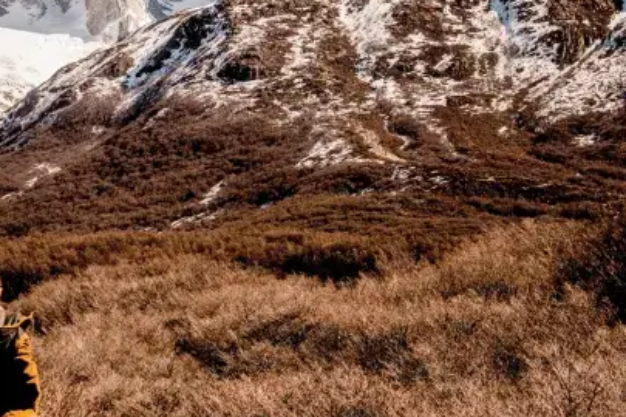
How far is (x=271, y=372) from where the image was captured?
9068mm

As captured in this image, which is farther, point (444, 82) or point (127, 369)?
point (444, 82)

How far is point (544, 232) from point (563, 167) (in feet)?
131

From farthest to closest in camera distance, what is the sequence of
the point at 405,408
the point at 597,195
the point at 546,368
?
the point at 597,195 → the point at 546,368 → the point at 405,408

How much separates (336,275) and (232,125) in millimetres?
50174

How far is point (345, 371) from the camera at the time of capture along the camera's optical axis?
781cm

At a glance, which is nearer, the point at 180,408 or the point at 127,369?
the point at 180,408

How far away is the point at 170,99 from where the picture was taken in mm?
75775

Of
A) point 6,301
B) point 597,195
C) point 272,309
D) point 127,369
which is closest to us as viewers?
point 127,369

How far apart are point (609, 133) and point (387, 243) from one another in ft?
130

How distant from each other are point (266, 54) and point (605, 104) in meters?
32.1

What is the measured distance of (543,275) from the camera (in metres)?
12.2

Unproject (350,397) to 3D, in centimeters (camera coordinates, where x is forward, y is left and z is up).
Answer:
(680, -25, -156)

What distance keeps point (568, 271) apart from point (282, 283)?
19.6 feet

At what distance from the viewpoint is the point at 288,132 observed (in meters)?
65.9

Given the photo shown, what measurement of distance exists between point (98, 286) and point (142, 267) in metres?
3.44

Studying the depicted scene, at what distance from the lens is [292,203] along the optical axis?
50.0m

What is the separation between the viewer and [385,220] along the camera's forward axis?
1671 inches

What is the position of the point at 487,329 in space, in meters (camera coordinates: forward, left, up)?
(9.32, -1.85, -1.31)

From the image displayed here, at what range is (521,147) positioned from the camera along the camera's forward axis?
58753mm

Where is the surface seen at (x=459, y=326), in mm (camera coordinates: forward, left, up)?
(9624, -1610, -1328)

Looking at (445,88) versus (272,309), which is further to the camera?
(445,88)

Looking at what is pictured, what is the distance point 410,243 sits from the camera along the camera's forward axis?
22.5 m
